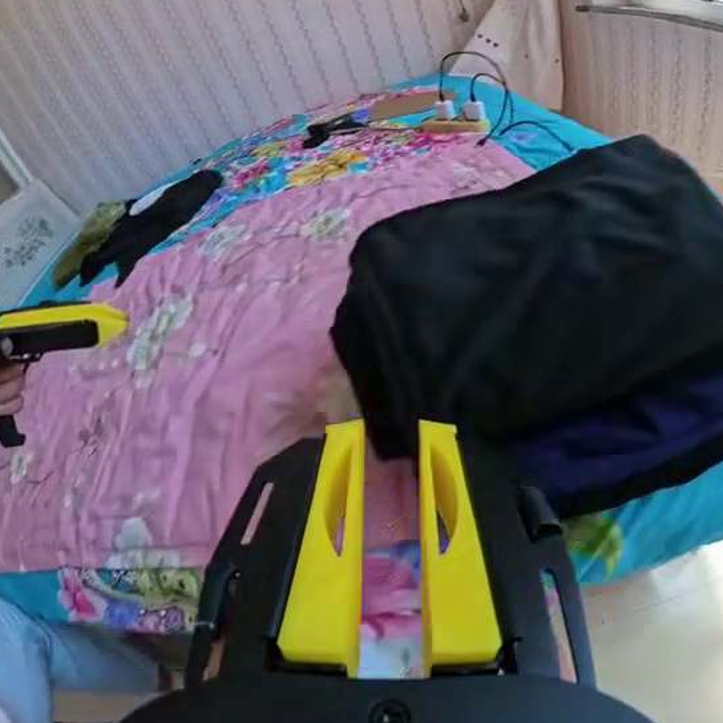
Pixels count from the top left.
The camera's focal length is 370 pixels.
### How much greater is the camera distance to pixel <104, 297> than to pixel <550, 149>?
Roughly 158mm.

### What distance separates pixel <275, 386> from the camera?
Roughly 386mm.

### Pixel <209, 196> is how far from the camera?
Roughly 1004mm.

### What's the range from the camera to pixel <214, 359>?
Roughly 450mm.

